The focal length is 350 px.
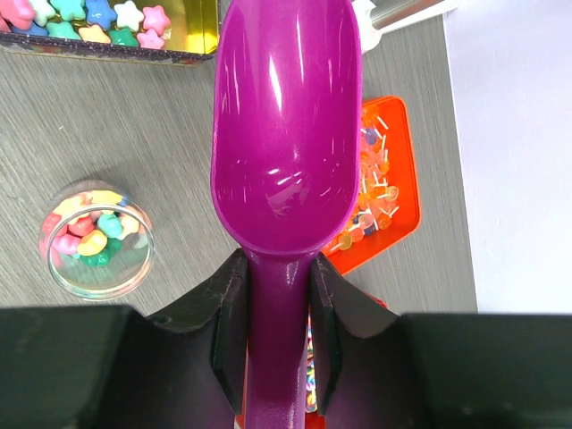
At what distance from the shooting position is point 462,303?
0.68 m

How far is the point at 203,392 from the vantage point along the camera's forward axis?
62 millimetres

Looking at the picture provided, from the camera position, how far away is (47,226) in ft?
0.87

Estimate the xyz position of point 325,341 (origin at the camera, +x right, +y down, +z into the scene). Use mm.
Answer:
(9, 29, 79)

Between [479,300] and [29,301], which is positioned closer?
[29,301]

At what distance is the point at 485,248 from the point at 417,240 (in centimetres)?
16.2

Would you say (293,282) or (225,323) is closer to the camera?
(225,323)

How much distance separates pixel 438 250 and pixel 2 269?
1.961 feet

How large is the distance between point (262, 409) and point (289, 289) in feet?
0.17

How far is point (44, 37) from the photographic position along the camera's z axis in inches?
9.70

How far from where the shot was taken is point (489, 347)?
0.03 meters

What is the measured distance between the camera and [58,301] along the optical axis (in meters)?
0.32

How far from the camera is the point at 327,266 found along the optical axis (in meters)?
0.12

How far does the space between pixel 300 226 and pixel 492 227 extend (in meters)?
0.59

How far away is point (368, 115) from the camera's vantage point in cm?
45.5

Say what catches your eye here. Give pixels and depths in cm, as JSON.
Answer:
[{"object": "purple scoop", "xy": [286, 125], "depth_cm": 13.6}, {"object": "jar", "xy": [96, 236], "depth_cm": 28.4}]

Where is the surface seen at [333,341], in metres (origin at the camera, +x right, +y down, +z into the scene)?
(0.009, 0.026, 0.070)

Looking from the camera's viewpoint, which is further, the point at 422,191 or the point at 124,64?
the point at 422,191
